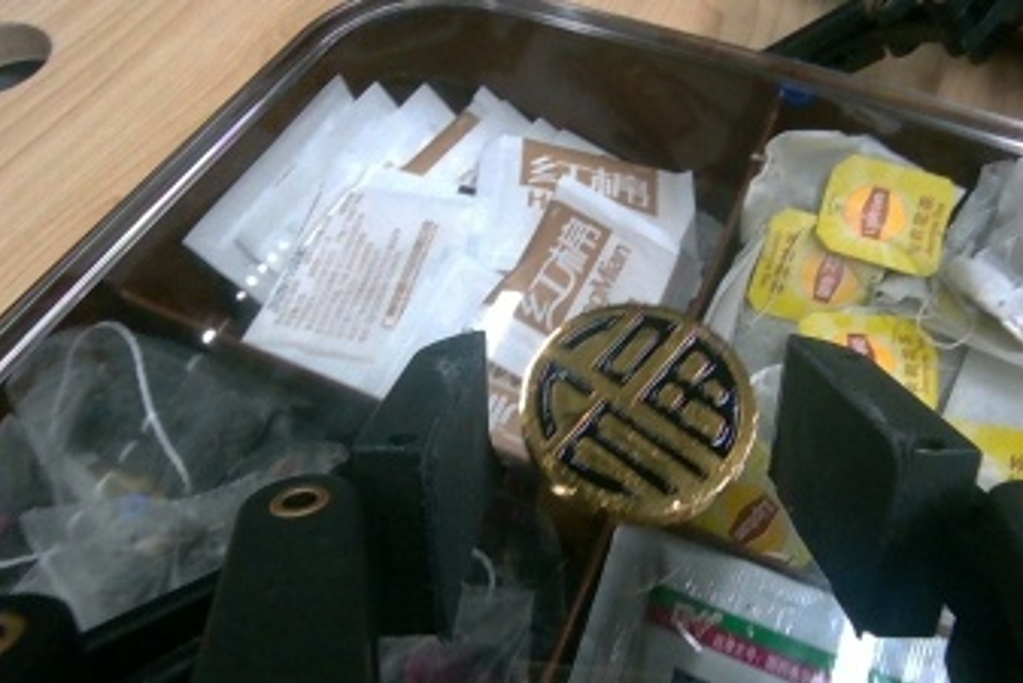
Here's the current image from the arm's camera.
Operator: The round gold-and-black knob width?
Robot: 3.2cm
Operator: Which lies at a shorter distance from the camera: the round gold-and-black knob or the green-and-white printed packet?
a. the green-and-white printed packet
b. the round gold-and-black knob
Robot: b
